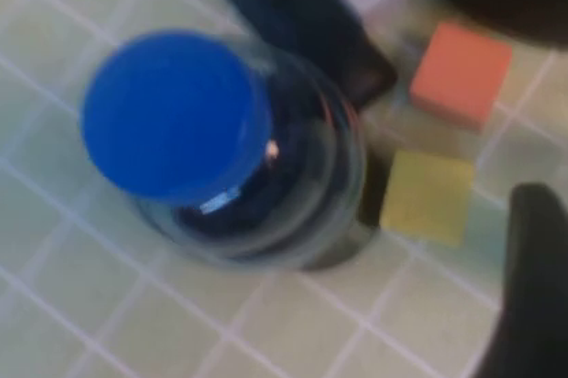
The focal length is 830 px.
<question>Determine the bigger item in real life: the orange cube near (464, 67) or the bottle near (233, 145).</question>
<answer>The bottle.</answer>
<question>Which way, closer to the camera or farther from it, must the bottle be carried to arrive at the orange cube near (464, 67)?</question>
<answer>Farther.</answer>
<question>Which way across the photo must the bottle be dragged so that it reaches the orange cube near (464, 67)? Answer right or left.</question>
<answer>Right.</answer>
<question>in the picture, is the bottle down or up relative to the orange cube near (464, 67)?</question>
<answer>Down.</answer>
